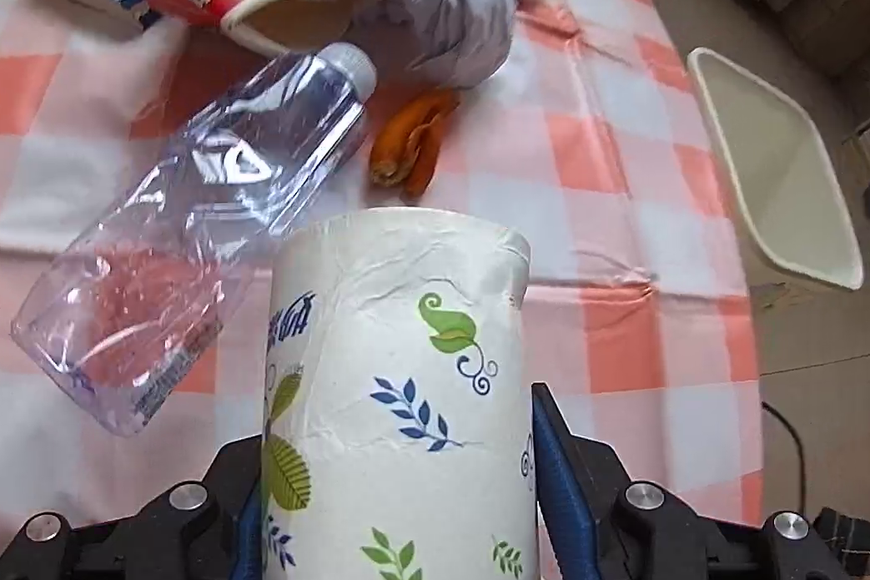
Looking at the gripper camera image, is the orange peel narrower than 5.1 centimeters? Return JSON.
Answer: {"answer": true}
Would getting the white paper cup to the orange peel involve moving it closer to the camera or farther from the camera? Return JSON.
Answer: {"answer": "farther"}
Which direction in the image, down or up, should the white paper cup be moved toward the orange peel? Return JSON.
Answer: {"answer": "up"}
